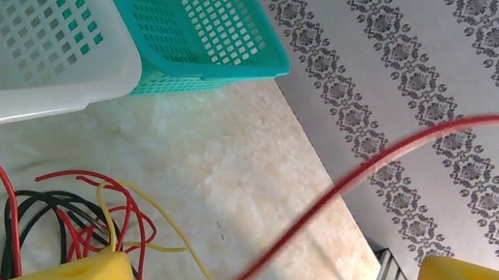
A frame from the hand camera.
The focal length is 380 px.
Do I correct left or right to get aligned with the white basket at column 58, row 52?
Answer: left
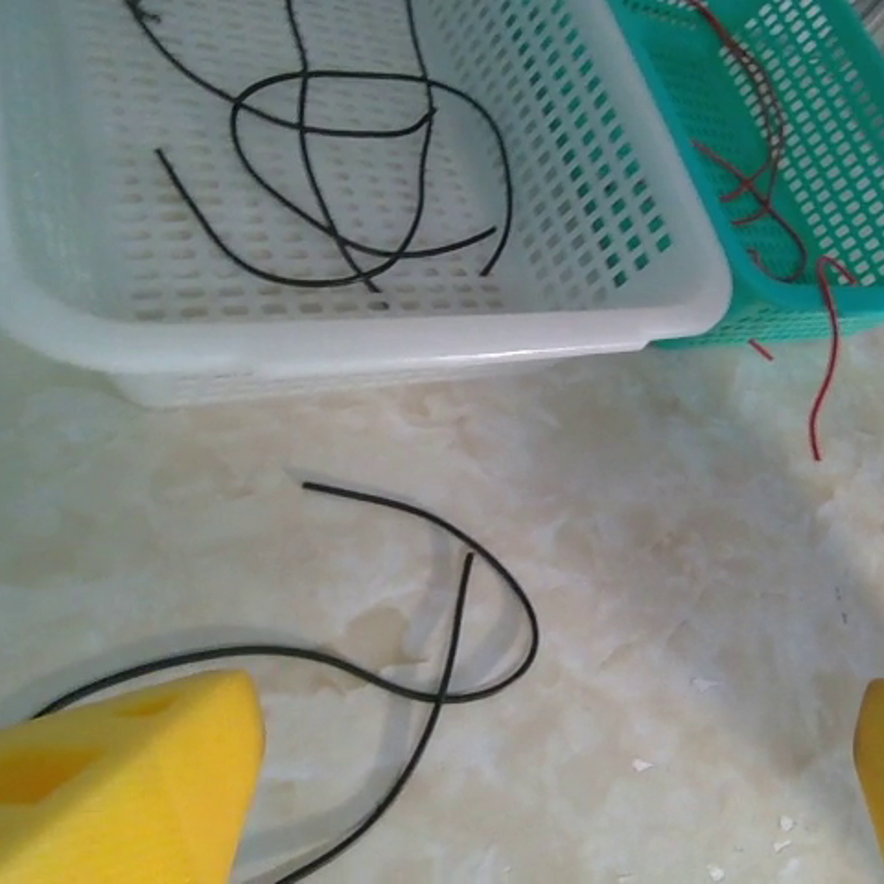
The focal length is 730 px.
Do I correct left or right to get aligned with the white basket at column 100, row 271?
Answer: left
